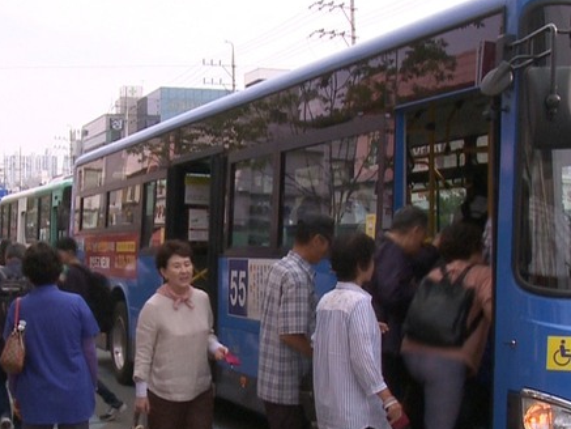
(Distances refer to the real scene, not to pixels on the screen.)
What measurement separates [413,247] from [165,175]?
18.3 feet

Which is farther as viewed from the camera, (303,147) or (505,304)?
(303,147)

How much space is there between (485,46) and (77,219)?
11.0m

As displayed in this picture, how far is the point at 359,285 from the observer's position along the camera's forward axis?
5600 mm

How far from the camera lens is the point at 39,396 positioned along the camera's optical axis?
581 centimetres

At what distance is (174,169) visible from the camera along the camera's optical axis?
1115cm

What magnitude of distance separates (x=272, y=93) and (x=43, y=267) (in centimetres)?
325

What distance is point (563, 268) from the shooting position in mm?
5189

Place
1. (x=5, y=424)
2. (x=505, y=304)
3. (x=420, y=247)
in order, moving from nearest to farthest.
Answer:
(x=505, y=304), (x=420, y=247), (x=5, y=424)

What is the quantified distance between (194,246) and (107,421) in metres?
1.99

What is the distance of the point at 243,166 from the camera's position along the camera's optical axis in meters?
9.07

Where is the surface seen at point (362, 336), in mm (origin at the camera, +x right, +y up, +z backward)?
(398, -630, -5316)

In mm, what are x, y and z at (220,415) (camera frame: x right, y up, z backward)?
(-673, -2066, -10625)

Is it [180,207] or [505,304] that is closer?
[505,304]

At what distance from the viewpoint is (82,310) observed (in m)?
5.96

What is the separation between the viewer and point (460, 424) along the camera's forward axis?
247 inches

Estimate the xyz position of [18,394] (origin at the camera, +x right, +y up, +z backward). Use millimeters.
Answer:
(-1504, -1015, -5857)

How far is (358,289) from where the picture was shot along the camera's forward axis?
5.49 meters

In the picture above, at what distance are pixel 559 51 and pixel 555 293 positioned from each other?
122cm

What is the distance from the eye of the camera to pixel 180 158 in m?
10.9

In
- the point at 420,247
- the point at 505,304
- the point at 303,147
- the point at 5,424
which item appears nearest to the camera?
the point at 505,304

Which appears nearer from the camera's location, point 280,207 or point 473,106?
point 473,106

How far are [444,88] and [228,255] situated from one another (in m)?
3.56
